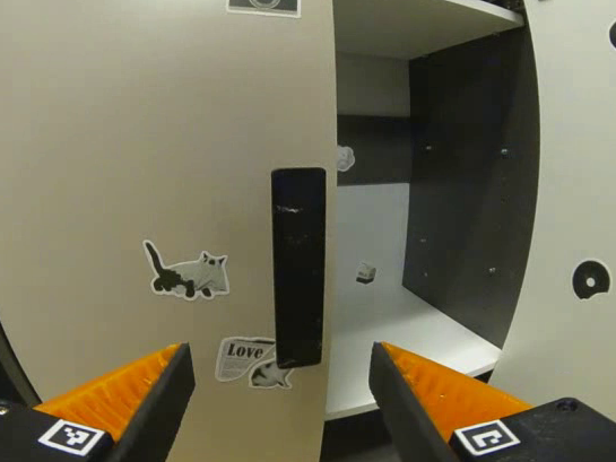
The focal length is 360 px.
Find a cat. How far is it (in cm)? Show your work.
Pixel: (188, 277)
Opposite edges: (150, 267), (227, 281)
Apparent size = sqrt((227 - 150)**2 + (281 - 267)**2) = 78 px
Physical size ~ 5.0 cm
Depth = focal length * physical size / apparent size = 360 * 5.0 / 78 = 23.1 cm
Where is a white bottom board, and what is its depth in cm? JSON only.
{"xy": [401, 334], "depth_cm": 42.7}
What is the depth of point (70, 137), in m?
0.187
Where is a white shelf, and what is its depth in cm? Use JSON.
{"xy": [413, 11], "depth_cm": 31.6}
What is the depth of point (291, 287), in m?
0.196
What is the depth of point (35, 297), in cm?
19.3
